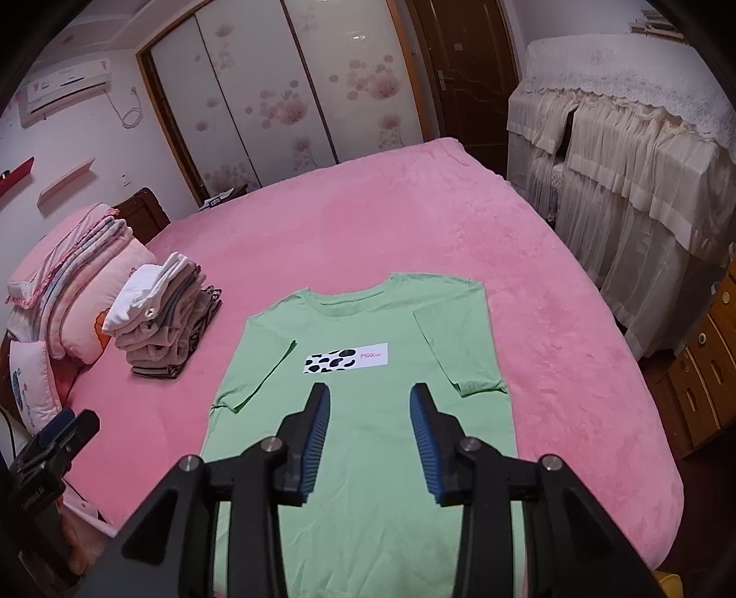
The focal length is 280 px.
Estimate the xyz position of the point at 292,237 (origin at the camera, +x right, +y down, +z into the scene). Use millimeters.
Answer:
(-235, -244, 813)

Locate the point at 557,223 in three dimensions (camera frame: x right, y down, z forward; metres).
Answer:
(0.886, -0.442, 1.064)

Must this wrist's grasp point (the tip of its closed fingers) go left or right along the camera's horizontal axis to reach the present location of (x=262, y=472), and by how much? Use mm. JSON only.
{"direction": "left", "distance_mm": 30}

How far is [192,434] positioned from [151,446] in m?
0.13

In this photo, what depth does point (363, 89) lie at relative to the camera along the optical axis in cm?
153.2

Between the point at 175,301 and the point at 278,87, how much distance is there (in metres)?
1.97

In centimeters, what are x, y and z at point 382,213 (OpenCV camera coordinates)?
(3.4, -29.3, 75.7)

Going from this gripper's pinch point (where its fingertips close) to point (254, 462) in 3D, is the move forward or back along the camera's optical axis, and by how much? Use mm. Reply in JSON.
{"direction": "back", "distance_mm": 63}

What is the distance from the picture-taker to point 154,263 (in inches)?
39.96

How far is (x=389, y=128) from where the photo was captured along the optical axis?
1753 mm

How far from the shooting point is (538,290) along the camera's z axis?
0.41 meters

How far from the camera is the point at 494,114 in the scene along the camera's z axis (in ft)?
6.54

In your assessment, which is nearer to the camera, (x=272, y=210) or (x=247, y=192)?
(x=272, y=210)

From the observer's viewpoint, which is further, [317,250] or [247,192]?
[247,192]

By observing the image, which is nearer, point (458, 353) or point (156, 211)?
point (458, 353)

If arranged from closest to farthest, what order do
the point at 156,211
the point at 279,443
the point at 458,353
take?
1. the point at 279,443
2. the point at 458,353
3. the point at 156,211

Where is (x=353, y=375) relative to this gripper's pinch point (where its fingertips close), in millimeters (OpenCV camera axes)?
(-25, 48, 276)

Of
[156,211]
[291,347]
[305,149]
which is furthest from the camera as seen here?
[305,149]

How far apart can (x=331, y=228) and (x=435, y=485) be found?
2.543 feet

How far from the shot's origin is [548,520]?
4.4cm

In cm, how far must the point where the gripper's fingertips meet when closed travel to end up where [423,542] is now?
23.0

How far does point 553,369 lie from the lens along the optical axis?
0.32 m

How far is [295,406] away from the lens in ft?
1.28

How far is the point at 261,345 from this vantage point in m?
0.50

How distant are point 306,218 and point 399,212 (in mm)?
344

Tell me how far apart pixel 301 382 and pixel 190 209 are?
2.53 meters

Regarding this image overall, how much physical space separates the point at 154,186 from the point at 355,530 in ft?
8.41
